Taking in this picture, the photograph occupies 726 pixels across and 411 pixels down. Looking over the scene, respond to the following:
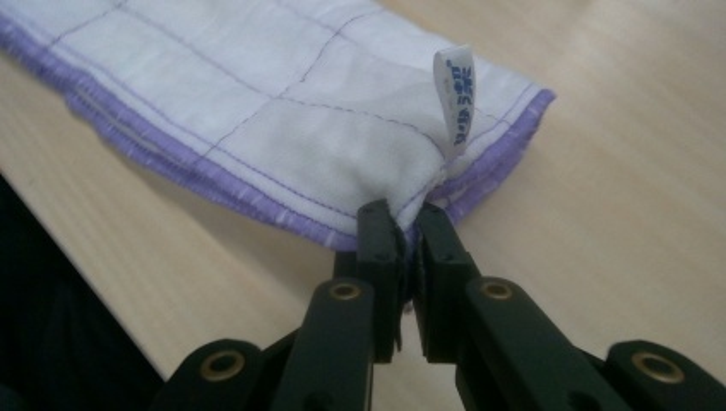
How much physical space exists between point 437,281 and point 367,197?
0.138 feet

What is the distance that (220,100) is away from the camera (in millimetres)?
153

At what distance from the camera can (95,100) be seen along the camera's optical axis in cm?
14.9

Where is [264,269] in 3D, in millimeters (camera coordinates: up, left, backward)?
(-24, 36, -136)

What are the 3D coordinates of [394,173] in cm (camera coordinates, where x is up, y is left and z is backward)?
(0.9, -0.9, -10.7)

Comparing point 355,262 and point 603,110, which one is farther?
point 603,110

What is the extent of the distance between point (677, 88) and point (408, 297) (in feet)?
0.626

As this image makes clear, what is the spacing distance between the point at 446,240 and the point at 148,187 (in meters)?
0.118

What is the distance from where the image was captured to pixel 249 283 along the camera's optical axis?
0.134 m

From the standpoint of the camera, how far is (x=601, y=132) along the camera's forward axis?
0.554 feet

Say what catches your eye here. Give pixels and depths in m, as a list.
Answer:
- cloth [257, 103]: 0.153 m
- small white label [454, 91]: 0.094 m

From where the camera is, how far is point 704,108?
0.179 m

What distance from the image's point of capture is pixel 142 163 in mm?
139

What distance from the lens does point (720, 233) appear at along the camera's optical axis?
0.153m

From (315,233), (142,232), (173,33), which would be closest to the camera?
(315,233)

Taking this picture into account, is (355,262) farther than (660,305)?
No

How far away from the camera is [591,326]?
0.135 meters

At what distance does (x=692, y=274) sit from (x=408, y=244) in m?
0.131
